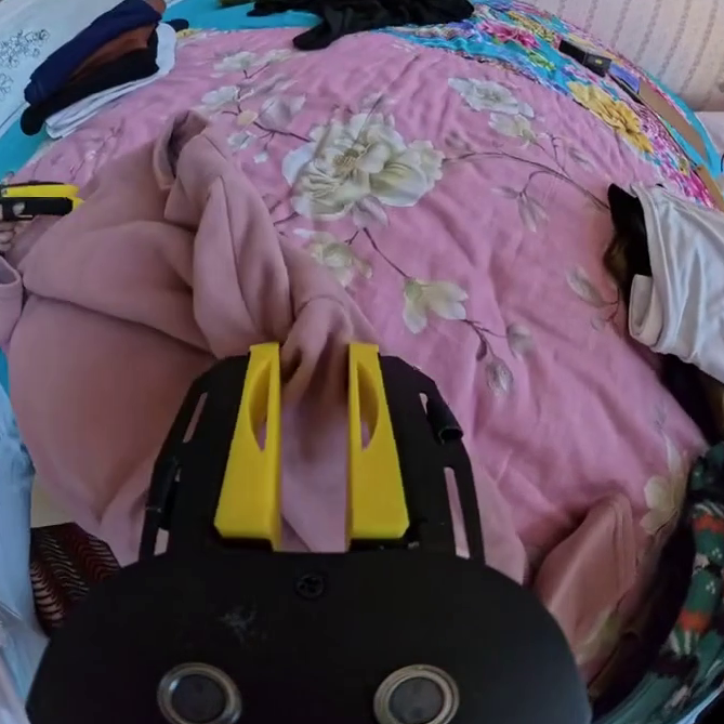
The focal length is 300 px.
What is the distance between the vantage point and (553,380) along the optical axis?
8.07 inches

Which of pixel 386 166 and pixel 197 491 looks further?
pixel 386 166

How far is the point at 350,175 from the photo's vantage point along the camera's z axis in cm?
25.1

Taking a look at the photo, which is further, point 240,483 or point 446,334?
point 446,334

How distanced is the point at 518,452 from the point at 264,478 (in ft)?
0.603

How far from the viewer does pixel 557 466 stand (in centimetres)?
18.9

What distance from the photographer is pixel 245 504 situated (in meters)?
0.061

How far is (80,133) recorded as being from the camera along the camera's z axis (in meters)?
0.275

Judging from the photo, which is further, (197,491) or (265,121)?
(265,121)

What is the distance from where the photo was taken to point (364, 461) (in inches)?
2.94

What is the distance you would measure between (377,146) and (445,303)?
0.183m

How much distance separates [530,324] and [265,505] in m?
0.226

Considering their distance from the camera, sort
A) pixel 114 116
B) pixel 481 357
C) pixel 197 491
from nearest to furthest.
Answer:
pixel 197 491 → pixel 481 357 → pixel 114 116

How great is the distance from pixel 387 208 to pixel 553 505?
0.864ft

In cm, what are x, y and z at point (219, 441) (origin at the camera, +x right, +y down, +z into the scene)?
(-3.7, 2.1, 7.3)

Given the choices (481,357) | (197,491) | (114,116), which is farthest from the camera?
(114,116)

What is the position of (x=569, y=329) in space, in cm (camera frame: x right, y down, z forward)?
(17.0, -2.4, 21.8)

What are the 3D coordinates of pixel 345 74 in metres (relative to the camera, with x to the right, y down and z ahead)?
(-0.004, -0.378, 0.293)

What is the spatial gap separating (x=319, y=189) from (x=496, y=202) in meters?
0.163

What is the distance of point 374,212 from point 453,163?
0.107 meters

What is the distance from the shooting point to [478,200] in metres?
0.245

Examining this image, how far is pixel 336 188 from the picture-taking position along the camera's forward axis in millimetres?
246

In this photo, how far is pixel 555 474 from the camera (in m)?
0.188
